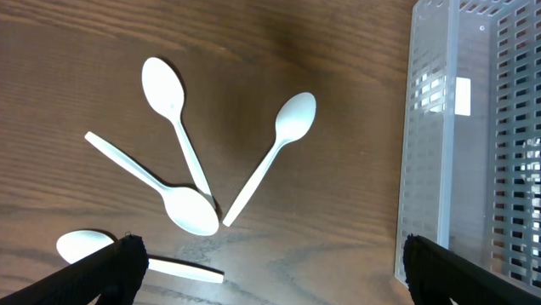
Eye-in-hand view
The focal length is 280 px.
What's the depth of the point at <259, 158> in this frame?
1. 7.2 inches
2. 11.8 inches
2
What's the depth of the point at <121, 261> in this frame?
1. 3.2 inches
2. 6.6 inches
1
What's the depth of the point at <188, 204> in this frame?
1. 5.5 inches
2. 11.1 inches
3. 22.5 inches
2
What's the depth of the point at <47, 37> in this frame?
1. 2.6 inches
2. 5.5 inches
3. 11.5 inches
3
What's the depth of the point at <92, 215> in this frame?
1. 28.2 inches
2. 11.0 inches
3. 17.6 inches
2
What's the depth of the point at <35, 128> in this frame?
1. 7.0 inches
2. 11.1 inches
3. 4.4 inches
2
